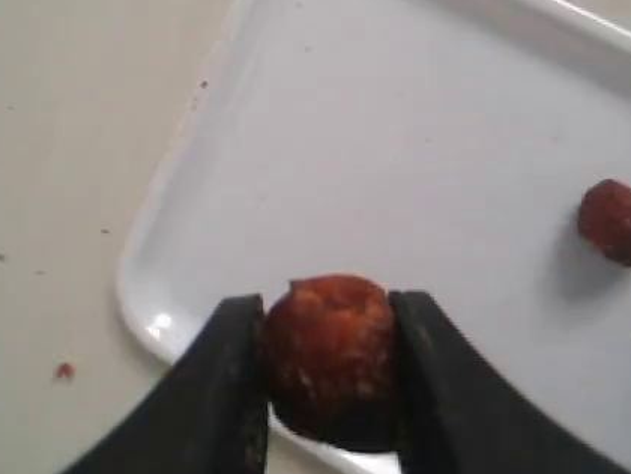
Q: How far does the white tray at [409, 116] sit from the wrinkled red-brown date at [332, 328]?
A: 17.8cm
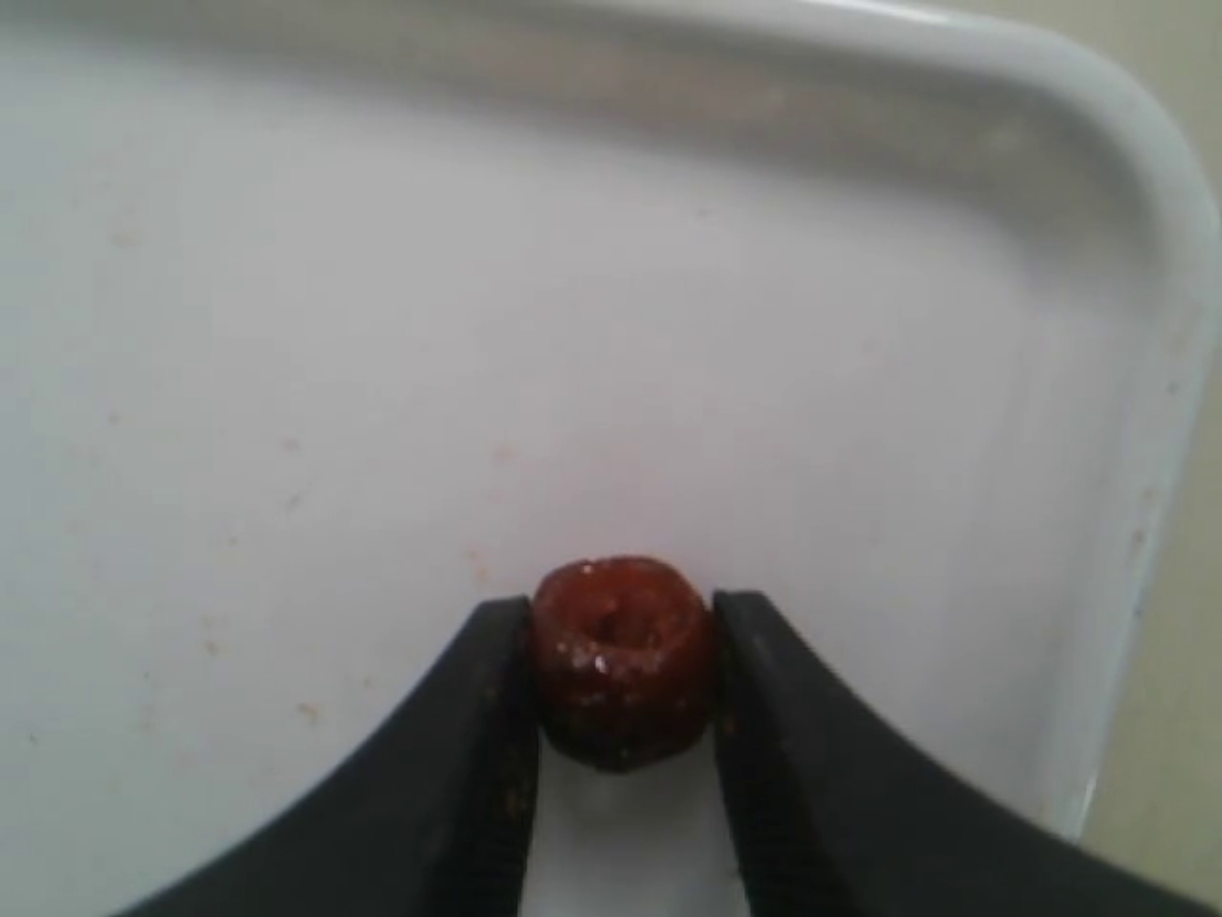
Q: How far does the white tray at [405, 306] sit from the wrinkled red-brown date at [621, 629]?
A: 4.8cm
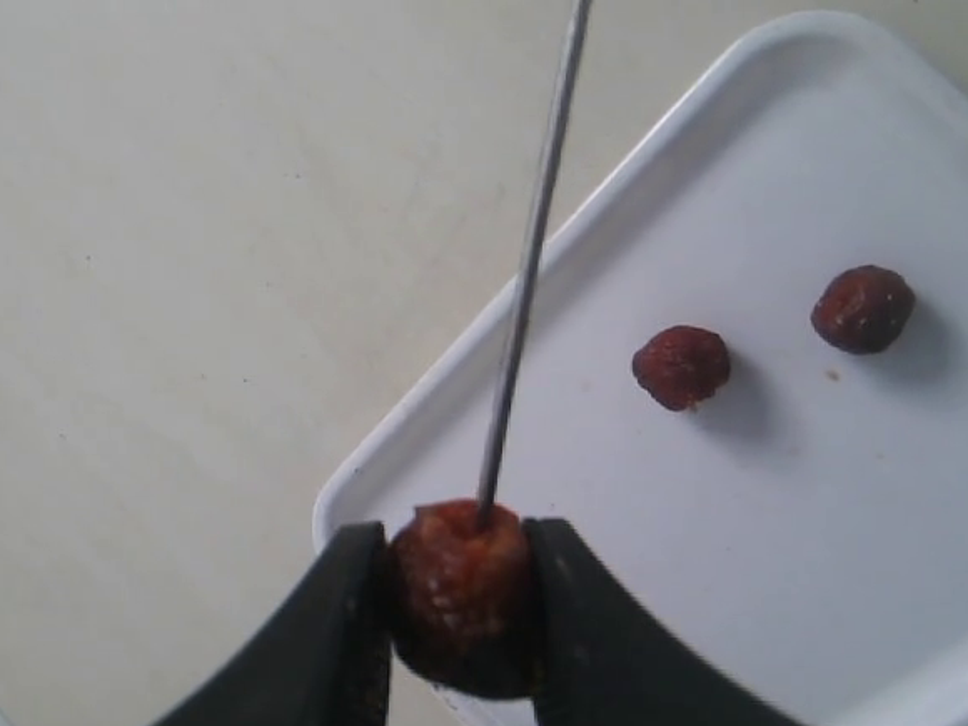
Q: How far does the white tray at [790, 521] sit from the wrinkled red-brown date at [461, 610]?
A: 19.8cm
